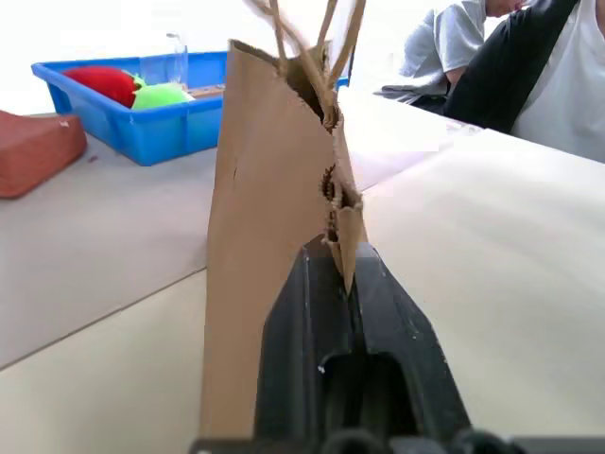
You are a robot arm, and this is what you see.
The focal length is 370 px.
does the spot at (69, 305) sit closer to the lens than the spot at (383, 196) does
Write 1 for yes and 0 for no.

1

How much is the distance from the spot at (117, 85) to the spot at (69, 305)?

Roughly 32.8 cm in a straight line.

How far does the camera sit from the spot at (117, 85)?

I'd estimate 44.8 cm.

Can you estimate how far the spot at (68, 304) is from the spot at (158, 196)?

Best guess: 13.7 cm.

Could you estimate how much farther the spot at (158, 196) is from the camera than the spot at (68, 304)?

About 11.5 cm further away.

